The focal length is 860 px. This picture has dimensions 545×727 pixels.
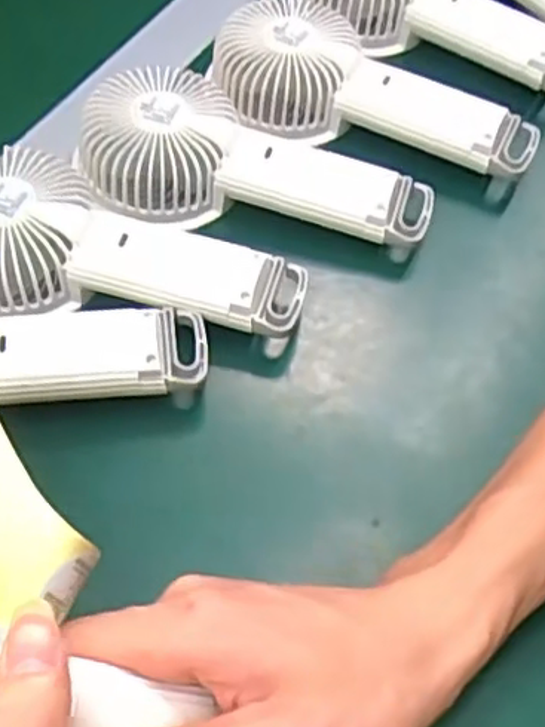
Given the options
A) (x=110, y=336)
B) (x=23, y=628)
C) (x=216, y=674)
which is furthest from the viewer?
(x=110, y=336)

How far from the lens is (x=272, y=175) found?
1.349ft

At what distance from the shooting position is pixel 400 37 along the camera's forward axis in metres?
0.503

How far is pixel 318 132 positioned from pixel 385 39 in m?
0.088

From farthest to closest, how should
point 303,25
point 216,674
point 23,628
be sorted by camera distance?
1. point 303,25
2. point 216,674
3. point 23,628

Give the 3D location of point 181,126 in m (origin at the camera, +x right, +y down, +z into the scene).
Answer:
(-0.044, -0.114, 0.409)

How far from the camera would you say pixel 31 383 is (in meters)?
0.346

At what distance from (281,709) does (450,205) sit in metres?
0.284

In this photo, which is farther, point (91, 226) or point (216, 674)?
point (91, 226)

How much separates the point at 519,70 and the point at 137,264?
0.849ft

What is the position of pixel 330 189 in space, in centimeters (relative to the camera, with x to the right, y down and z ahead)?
(2.8, -8.4, 41.2)

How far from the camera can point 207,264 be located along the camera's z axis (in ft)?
1.258

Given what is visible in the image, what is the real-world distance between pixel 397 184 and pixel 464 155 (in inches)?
2.05

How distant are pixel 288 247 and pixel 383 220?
0.163ft

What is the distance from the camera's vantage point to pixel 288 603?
0.262 metres

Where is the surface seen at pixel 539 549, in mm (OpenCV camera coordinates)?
(89, 62, 291)

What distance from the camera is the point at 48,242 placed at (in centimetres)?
37.5

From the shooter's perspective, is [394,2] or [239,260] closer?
[239,260]

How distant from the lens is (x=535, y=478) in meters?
0.308

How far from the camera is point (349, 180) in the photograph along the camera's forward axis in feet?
1.366

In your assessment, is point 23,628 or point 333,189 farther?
point 333,189

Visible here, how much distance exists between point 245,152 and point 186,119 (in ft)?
0.108

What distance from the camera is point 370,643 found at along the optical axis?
25.6 cm
